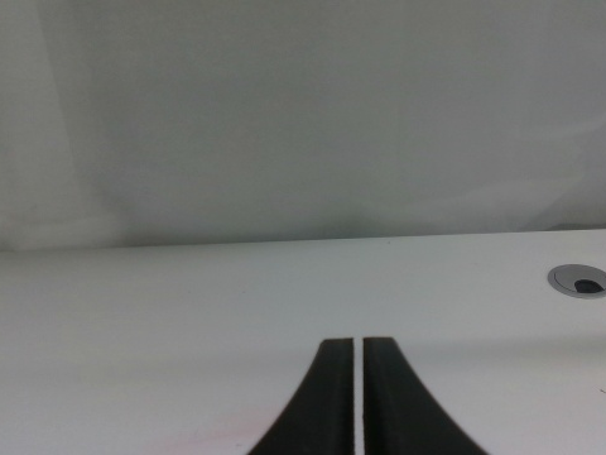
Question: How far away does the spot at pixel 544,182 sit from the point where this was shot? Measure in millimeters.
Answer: 597

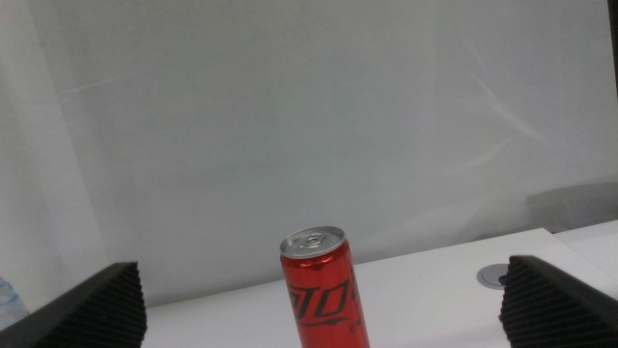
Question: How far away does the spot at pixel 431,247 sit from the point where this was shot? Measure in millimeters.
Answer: 634

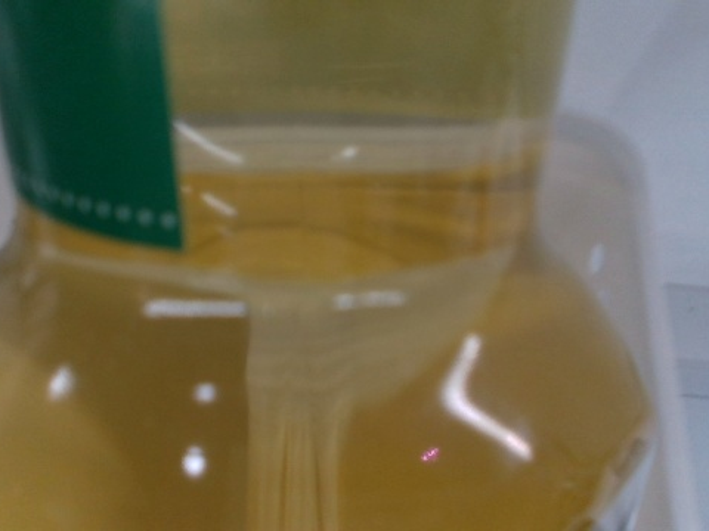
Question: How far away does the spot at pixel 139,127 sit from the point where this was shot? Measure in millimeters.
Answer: 273

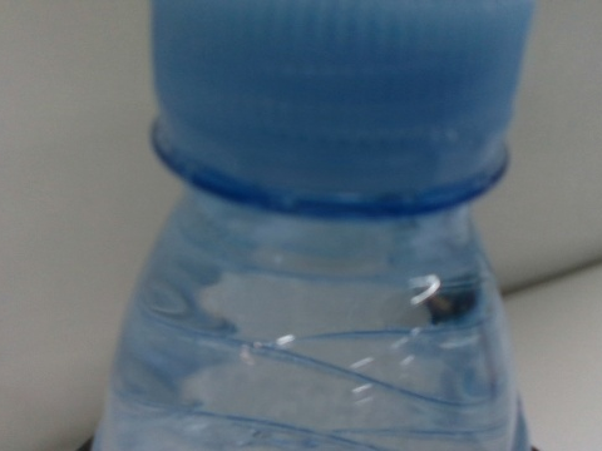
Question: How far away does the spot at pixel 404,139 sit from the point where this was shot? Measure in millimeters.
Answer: 243

